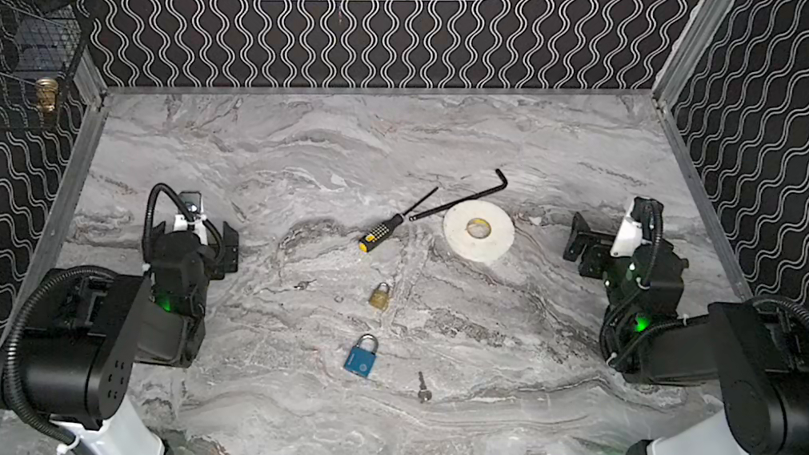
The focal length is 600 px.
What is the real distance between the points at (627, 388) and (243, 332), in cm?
56.8
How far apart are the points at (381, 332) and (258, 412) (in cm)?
21.0
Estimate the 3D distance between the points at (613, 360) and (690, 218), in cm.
44.2
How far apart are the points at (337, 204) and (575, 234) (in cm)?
40.1
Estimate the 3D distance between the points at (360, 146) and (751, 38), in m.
0.690
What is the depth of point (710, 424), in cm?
56.6
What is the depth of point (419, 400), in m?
0.846
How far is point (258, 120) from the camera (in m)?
1.180
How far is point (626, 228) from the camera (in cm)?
82.2
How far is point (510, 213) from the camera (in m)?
1.042
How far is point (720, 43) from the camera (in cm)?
108.3
